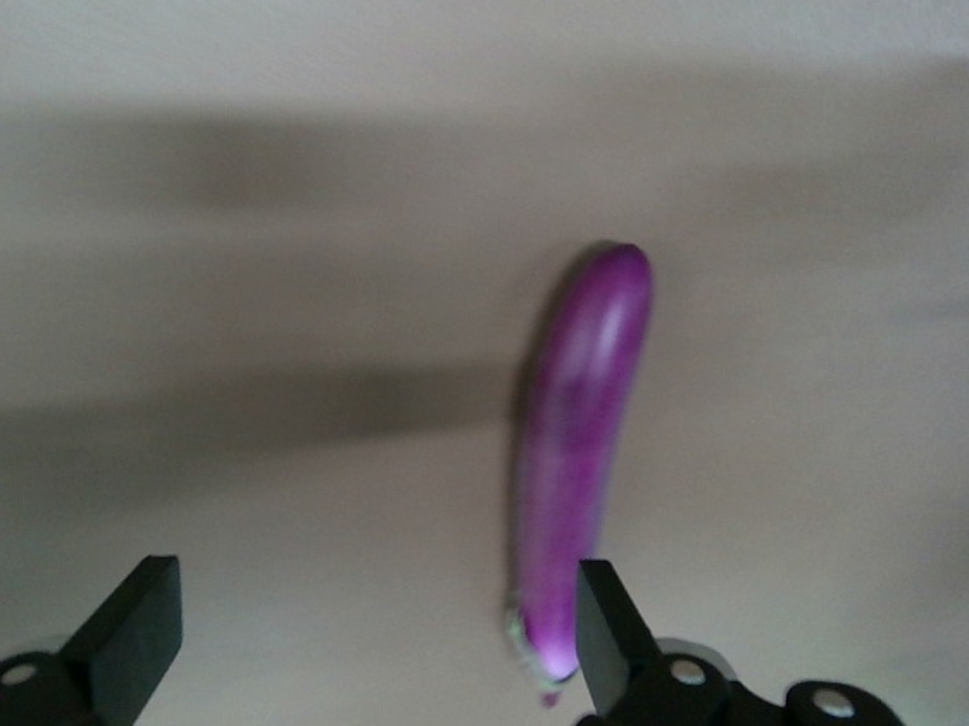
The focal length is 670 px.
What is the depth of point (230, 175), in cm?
22.6
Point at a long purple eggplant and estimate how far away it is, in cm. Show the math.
Pixel: (587, 356)
Edge pixels: (517, 459), (607, 477)
Size in pixels = √((607 − 517)² + (477 − 459)²) = 92 px
True size ≈ 3.8 cm
Distance = focal length × true size ÷ size in pixels = 670 × 3.8 ÷ 92 = 27.7 cm
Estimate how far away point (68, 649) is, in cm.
11.6
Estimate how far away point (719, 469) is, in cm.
34.4
